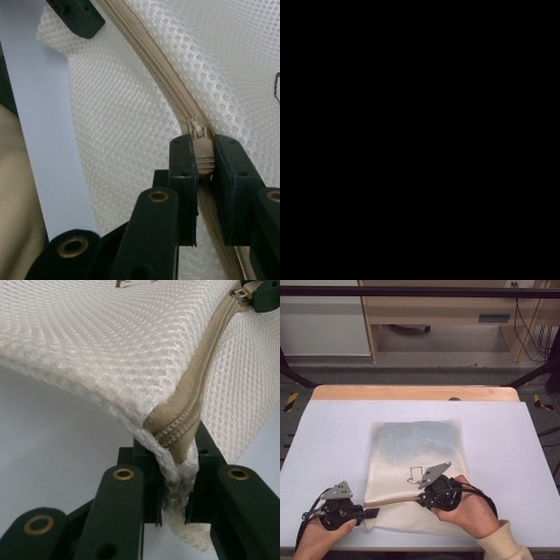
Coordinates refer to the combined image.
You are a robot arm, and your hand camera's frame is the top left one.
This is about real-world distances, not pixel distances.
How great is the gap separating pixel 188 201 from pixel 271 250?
0.026m

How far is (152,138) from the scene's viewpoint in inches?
4.31

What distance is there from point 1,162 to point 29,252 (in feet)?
0.271

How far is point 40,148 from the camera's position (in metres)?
0.188

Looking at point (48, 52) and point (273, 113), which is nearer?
point (273, 113)

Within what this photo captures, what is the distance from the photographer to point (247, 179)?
7.0 centimetres

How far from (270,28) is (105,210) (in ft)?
0.530

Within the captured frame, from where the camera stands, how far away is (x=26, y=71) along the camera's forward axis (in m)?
0.210

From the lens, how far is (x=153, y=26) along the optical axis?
107 millimetres

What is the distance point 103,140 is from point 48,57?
0.115 meters

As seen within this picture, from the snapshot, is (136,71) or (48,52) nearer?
(136,71)

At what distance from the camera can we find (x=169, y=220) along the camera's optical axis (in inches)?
2.37

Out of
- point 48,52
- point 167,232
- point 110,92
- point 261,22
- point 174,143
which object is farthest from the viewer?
point 48,52

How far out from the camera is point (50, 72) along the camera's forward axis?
0.206m

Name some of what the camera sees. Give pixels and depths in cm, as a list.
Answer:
- zipper (149,52): 10.8 cm

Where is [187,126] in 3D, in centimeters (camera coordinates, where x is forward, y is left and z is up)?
(9.9, -1.9, 0.5)

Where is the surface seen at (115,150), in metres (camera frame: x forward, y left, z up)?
(0.124, 0.011, -0.005)

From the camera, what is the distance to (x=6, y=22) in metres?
0.225
